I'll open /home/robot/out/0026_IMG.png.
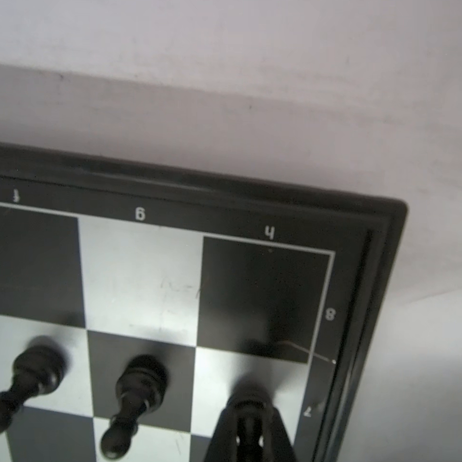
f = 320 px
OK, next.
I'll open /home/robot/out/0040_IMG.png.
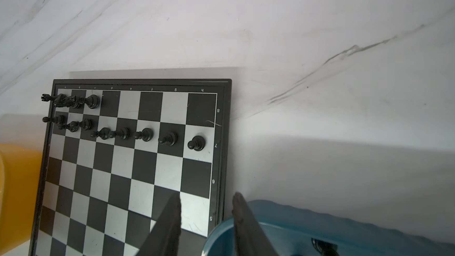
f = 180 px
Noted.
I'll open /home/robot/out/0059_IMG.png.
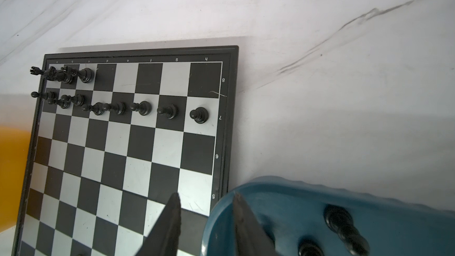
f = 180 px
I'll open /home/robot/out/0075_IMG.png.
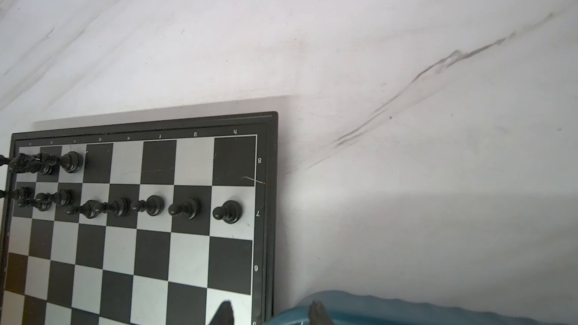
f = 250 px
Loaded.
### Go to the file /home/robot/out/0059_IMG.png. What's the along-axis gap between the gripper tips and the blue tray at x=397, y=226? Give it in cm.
Looks like 1.7 centimeters.

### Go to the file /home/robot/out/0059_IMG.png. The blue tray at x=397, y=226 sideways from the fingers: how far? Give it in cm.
14.9 centimeters to the right, roughly.

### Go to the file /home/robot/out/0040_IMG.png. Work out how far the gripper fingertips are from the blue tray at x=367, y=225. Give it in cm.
The blue tray at x=367, y=225 is 15.4 centimeters away.

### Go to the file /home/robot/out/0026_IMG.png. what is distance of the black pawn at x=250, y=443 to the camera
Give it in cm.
8.9 centimeters or so.

